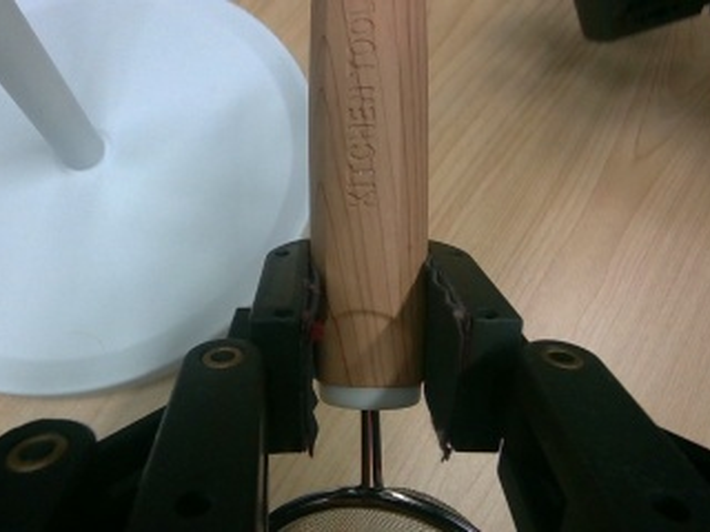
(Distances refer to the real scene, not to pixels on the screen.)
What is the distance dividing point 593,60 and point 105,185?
0.251 metres

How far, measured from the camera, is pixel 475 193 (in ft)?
0.743

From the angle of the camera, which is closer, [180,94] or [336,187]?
[336,187]

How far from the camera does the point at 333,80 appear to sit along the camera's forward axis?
0.300 feet

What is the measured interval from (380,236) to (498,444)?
0.137 feet

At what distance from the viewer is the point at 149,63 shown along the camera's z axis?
0.224m

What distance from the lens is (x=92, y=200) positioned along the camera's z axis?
0.650 feet

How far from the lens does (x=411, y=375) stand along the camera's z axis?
9.5 centimetres

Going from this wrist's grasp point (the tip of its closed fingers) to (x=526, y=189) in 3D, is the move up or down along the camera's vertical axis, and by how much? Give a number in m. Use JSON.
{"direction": "up", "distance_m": 0.038}

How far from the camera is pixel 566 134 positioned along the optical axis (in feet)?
0.795

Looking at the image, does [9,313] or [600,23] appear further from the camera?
[600,23]

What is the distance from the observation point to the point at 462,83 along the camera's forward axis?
0.815 ft

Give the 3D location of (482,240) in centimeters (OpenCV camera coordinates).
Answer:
(5.6, -1.1, 21.8)

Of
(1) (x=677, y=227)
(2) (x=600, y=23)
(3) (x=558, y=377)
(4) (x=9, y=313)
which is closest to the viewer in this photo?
(3) (x=558, y=377)

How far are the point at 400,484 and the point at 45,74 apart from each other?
0.639 ft

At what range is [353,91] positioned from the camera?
0.091 metres

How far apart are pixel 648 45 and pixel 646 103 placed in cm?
3.9

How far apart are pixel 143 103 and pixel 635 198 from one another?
0.765ft

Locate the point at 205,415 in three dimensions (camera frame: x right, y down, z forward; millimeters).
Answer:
(-19, 19, 59)

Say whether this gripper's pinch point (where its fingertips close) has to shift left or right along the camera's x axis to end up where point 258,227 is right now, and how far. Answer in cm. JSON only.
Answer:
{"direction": "left", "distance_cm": 4.2}

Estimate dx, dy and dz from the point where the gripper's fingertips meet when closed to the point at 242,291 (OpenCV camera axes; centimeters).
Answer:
(-4.6, 0.8, 7.7)

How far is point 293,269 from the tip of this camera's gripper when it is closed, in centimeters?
2.3

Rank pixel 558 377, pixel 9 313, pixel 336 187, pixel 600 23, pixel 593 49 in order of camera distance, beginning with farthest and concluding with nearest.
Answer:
pixel 593 49
pixel 600 23
pixel 9 313
pixel 336 187
pixel 558 377

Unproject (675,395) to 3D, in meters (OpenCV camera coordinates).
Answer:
(0.128, 0.052, 0.202)

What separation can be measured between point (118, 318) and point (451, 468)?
140 mm

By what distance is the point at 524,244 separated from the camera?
0.219 m

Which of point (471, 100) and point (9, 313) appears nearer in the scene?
point (9, 313)
